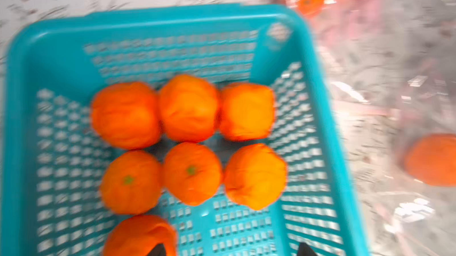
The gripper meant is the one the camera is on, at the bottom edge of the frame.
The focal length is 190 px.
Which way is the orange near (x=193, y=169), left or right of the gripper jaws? It's left for the orange near (x=193, y=169).
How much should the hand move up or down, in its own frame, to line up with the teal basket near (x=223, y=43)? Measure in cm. You'd move 8.5 centimetres up.
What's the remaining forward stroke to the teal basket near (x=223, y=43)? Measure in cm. Still 15.6 centimetres.
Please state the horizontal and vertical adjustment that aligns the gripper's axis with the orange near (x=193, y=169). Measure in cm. Shift 3.8 centimetres left and 2.4 centimetres down.
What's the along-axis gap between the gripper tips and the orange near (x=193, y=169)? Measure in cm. 10.3 centimetres.
